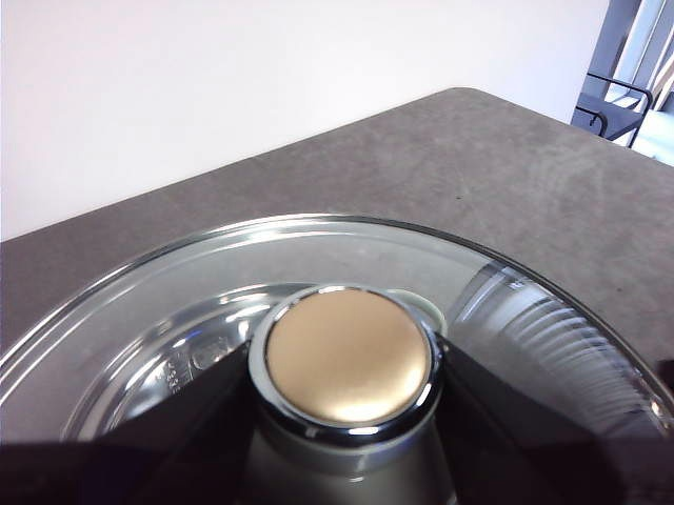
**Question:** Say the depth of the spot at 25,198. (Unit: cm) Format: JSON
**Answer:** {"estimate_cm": 60.5}

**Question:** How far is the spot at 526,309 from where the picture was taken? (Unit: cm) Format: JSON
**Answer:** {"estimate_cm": 17.1}

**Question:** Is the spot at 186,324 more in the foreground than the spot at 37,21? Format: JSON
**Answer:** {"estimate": true}

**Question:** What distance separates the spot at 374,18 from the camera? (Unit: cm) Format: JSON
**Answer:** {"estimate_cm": 82.0}

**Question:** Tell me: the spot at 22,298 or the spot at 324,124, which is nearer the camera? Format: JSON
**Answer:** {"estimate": "spot at 22,298"}

